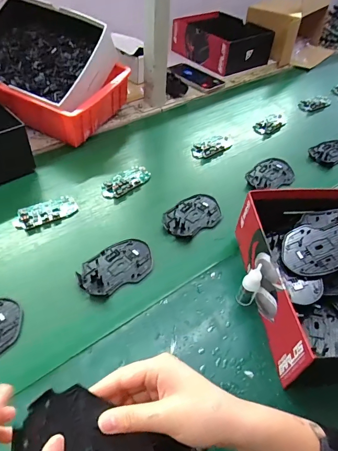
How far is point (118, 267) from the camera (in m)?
0.490
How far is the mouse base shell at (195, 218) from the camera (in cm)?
58.2
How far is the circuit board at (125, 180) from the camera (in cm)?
62.7
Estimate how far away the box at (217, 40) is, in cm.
103.3
